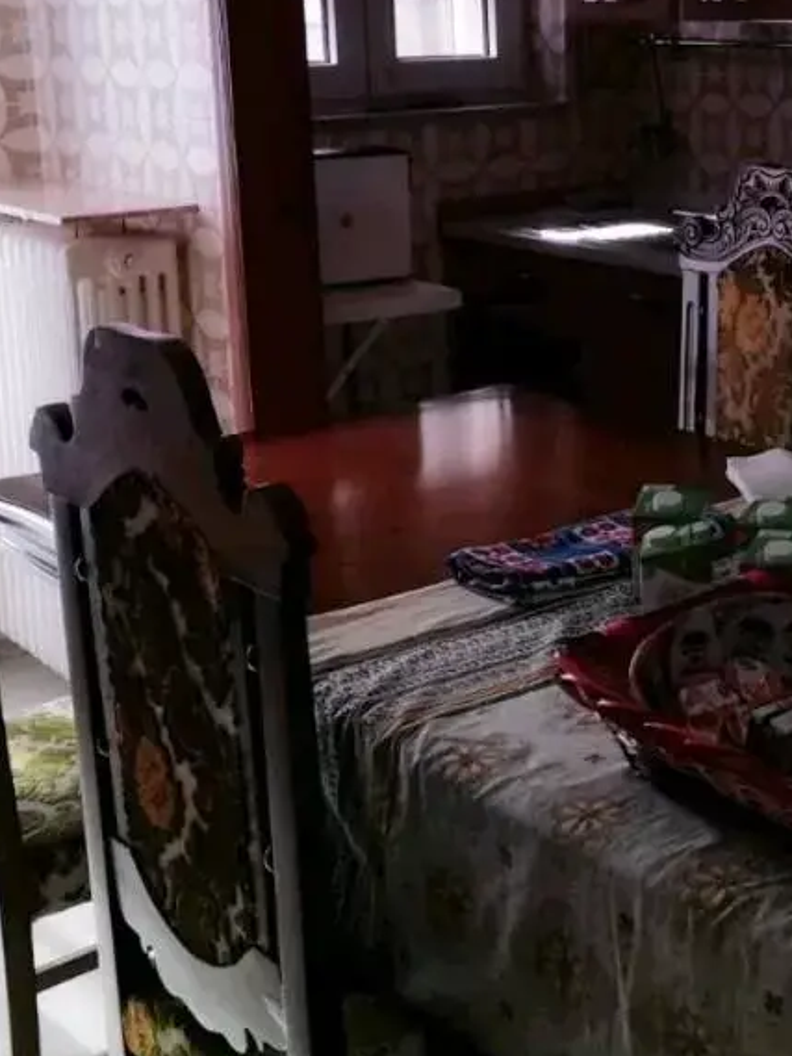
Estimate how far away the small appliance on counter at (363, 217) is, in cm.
362.7
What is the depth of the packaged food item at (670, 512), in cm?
179.5
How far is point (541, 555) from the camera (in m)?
1.81
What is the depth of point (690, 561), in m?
1.67
